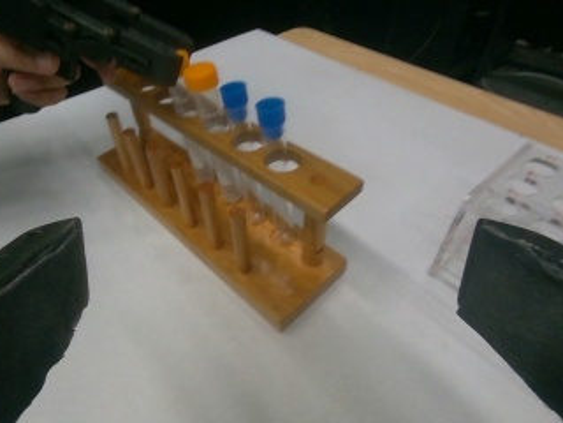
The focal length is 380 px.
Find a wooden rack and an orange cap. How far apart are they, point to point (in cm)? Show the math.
Wooden rack: at (278, 274), depth ≈ 25.7 cm
Orange cap: at (199, 74), depth ≈ 23.1 cm
Offset across the image ≈ 13.4 cm
Depth offset = 25.7 − 23.1 = 2.6 cm
Distance = √(offset across the image² + depth offset²) = √(13.4² + 2.6²) = 13.6 cm
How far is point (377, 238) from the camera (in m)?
0.293
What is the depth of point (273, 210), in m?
0.274
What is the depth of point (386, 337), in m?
0.237
